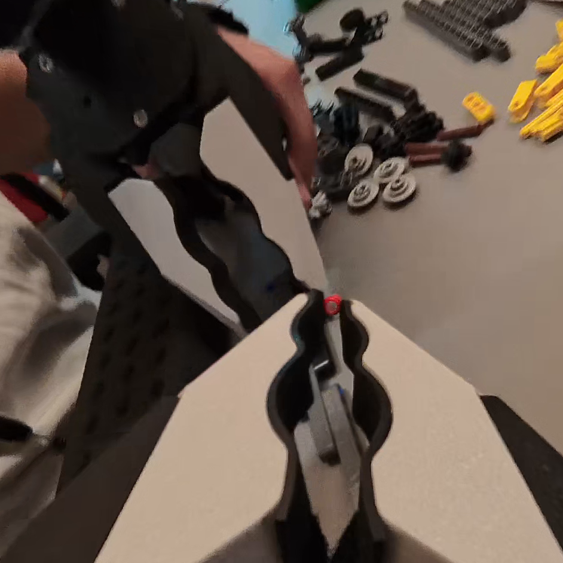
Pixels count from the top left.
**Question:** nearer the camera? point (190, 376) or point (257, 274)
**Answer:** point (190, 376)

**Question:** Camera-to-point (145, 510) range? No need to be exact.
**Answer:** 7 cm

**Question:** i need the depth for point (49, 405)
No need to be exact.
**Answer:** 30 cm

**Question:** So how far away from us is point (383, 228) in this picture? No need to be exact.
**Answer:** 26 cm

